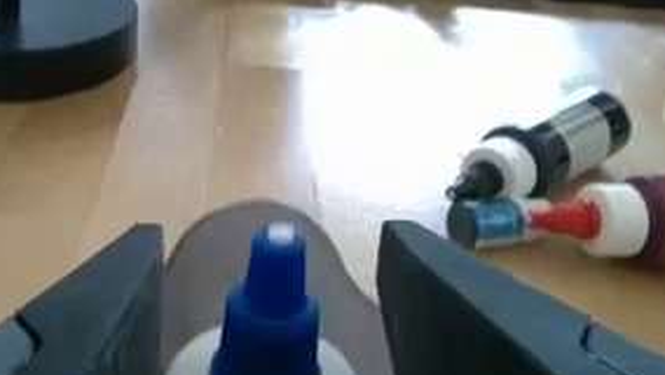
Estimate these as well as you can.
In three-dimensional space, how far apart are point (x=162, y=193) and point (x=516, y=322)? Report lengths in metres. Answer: Roughly 0.259 metres in a straight line.
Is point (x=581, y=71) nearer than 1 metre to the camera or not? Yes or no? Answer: Yes
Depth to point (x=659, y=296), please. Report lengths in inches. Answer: Estimated at 12.7 inches.
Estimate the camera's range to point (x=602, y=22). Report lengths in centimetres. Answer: It's 62.5 centimetres away.
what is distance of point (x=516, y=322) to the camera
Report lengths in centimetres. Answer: Its depth is about 7.8 centimetres.
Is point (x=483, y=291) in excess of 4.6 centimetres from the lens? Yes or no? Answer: Yes
